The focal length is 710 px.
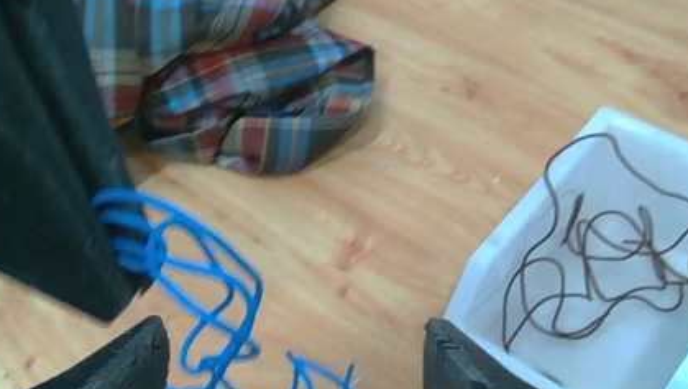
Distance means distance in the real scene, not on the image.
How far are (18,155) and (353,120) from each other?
40.6cm

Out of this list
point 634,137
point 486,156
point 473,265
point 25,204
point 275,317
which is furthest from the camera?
point 486,156

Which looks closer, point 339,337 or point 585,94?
point 339,337

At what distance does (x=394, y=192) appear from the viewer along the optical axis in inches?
19.98

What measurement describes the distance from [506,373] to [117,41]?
0.431 meters

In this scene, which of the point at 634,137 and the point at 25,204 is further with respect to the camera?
the point at 634,137

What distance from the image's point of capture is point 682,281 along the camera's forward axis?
16.65 inches

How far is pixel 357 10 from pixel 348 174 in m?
0.200

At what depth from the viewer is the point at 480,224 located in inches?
18.99

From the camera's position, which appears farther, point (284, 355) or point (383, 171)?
point (383, 171)

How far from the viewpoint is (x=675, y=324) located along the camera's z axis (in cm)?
41.3

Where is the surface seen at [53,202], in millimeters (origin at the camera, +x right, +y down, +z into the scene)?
(-55, 2, 132)

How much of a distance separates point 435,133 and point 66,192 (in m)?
0.430

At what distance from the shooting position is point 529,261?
1.346 feet

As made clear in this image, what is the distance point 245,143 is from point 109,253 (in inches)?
14.74

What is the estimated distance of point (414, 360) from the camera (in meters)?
0.419

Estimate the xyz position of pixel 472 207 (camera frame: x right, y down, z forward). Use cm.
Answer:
(8.8, 1.0, 49.2)

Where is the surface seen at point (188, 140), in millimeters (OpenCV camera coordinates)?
(-116, -40, 528)

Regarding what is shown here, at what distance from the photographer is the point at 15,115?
0.120 metres

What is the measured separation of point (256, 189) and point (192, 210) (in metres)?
0.049

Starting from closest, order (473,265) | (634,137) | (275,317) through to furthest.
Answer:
(473,265) → (634,137) → (275,317)

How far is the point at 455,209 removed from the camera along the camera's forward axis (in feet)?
1.617

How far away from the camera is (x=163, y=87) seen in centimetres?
51.9
